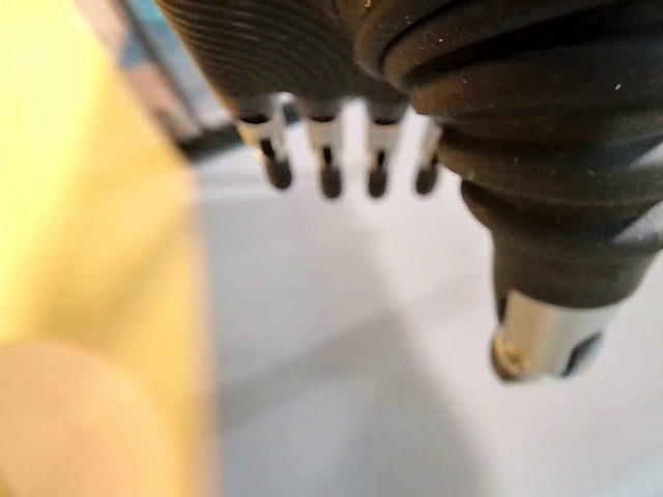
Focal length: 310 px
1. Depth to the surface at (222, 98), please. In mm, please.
around 102 mm
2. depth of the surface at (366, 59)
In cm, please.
around 7.4 cm
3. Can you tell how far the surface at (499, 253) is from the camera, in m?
around 0.093 m
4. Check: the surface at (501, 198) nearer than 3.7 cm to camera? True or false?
false
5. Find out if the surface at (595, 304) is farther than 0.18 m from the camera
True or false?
false
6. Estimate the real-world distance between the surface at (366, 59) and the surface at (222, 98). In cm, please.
around 5.2 cm
